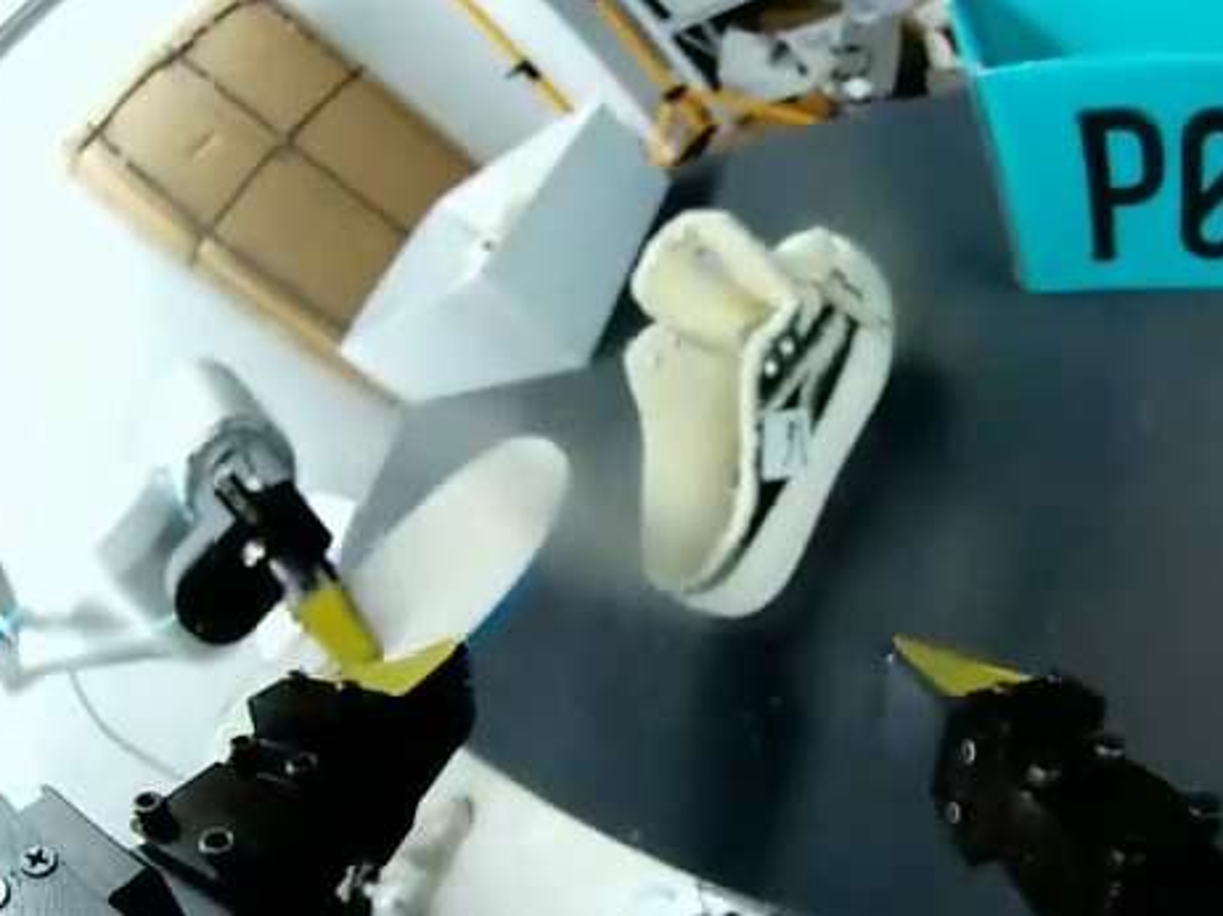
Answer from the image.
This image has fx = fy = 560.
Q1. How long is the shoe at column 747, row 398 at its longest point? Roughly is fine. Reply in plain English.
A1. Measured along its longest side, the shoe at column 747, row 398 is about 20 cm.

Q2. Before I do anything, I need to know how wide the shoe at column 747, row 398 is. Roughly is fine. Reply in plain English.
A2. To fit around the shoe at column 747, row 398, the fingers should spread 13 cm.

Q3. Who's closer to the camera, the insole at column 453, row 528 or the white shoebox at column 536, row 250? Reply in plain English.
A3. Of the white shoebox at column 536, row 250 and the insole at column 453, row 528, the one nearer the lens is the insole.

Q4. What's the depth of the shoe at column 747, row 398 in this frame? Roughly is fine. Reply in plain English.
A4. In camera coordinates, the shoe at column 747, row 398 has a depth of 26 cm.

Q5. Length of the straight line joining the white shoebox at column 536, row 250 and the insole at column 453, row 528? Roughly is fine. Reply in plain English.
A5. Between the white shoebox at column 536, row 250 and the insole at column 453, row 528, the distance is 31 cm.

